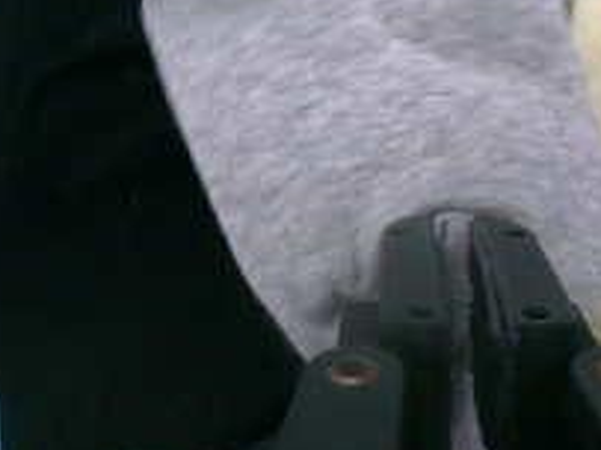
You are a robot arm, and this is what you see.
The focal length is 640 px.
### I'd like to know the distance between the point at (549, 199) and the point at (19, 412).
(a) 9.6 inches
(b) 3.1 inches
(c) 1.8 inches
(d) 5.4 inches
d

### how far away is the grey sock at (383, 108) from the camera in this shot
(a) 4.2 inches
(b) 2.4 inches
a

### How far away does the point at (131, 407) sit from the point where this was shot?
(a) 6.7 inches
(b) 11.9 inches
a

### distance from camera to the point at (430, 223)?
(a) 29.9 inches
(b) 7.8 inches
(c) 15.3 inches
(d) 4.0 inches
d

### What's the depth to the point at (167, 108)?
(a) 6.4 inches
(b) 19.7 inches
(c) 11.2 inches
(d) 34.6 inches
a

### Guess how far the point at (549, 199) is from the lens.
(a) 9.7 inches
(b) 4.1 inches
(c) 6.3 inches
b

